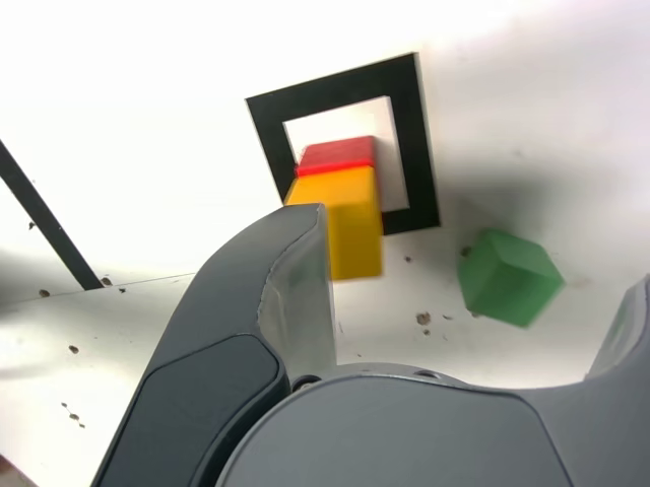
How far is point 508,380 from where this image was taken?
0.32 m

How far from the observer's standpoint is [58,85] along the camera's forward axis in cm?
23.6

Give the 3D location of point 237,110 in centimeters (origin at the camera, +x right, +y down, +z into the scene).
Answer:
(-5.0, -7.8, 23.1)

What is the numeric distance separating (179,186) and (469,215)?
18.9 centimetres

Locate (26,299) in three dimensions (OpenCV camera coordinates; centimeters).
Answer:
(-25.5, 4.8, 34.0)

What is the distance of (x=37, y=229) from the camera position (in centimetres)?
29.7

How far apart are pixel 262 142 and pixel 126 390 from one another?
30.3cm

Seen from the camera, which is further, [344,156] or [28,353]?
[28,353]

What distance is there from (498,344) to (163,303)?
0.27m

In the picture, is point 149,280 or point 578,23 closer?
point 578,23

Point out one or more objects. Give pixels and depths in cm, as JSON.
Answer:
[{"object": "red cube", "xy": [335, 154], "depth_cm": 21.2}, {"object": "green cube", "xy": [509, 276], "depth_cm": 22.3}, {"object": "yellow cube", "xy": [346, 220], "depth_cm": 16.8}]

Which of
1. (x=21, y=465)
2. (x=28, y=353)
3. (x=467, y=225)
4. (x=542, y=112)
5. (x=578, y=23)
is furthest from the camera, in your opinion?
(x=21, y=465)

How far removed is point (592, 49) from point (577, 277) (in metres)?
0.14

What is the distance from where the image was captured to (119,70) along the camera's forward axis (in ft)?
0.74

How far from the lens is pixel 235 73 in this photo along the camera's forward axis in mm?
220

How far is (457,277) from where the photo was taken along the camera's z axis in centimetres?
27.6

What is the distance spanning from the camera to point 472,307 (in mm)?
238

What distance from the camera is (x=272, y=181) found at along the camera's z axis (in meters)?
0.25
